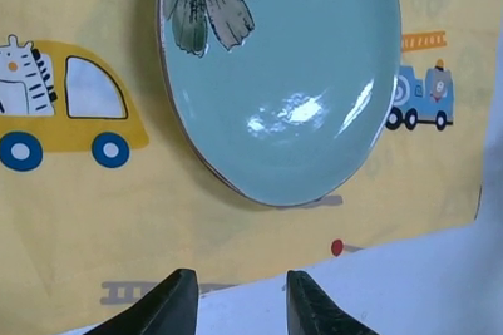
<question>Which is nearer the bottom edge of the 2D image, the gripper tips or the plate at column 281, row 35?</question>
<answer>the gripper tips</answer>
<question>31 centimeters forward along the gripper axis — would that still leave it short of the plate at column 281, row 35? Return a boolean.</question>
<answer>false</answer>
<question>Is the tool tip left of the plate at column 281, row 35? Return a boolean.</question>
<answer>true</answer>
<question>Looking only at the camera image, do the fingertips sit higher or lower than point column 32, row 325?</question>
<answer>higher</answer>
